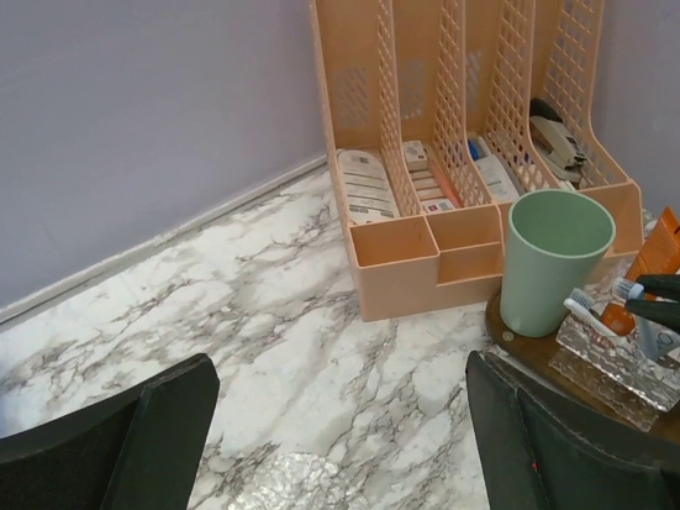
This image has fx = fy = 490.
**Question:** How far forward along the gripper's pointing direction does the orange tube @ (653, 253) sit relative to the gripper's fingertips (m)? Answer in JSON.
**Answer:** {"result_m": 0.190}

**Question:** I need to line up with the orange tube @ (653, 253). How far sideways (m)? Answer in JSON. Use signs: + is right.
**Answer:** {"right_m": 0.239}

